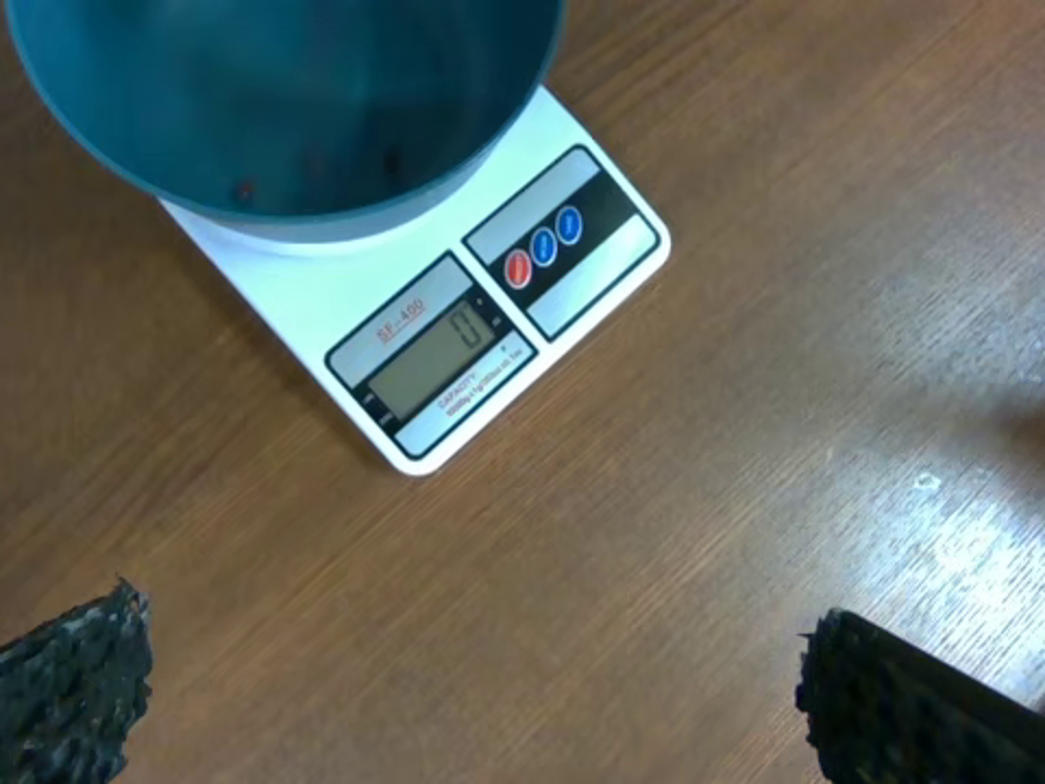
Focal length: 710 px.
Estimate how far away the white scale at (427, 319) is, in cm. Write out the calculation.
Physical size ≈ 15.2 cm
Opposite edges: (288, 347), (560, 107)
Apparent size = √((560 - 288)² + (347 - 107)²) = 363 px
Depth = focal length × physical size / apparent size = 710 × 15.2 / 363 = 29.7 cm
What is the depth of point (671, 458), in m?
0.30
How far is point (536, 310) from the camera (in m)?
0.29
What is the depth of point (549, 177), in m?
0.30
